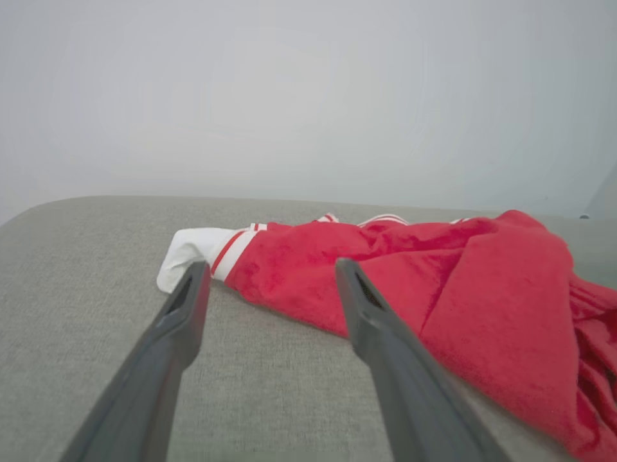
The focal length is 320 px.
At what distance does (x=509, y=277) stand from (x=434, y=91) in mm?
374

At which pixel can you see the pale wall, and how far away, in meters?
[276, 97], 0.468 meters

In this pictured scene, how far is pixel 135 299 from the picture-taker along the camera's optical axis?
0.836ft

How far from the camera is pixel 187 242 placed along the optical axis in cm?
23.5

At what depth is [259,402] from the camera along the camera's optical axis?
0.20 m

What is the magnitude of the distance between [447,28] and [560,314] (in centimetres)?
42.0

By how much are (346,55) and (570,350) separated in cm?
42.1

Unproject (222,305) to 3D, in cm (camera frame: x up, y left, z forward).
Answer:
(-6.1, 7.1, 25.7)

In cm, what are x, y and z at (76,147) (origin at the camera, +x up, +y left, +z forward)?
(13.3, 36.9, 46.3)

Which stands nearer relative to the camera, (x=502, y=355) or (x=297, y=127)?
(x=502, y=355)

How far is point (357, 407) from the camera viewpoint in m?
0.20

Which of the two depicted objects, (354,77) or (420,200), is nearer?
(354,77)

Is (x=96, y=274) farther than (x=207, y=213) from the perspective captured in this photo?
No

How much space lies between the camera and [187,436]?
0.587 feet

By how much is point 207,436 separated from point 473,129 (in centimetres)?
56.8

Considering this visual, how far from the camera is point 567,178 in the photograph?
2.059 feet

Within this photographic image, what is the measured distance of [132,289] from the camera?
264 millimetres

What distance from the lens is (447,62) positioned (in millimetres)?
480
